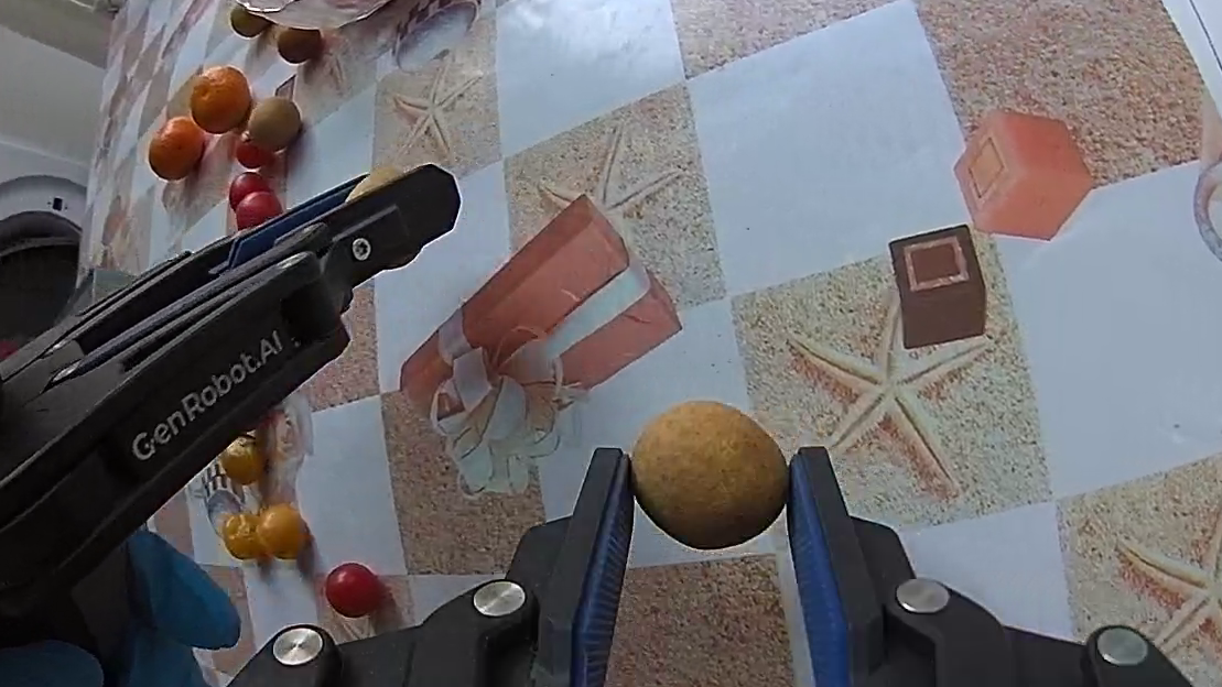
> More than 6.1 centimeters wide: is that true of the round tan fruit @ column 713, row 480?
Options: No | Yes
No
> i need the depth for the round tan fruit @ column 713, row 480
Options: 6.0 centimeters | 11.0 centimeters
11.0 centimeters
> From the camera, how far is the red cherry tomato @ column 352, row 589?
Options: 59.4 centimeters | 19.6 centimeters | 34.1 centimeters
19.6 centimeters
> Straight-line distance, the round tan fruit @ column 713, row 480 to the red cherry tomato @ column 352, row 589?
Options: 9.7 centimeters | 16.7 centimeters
16.7 centimeters
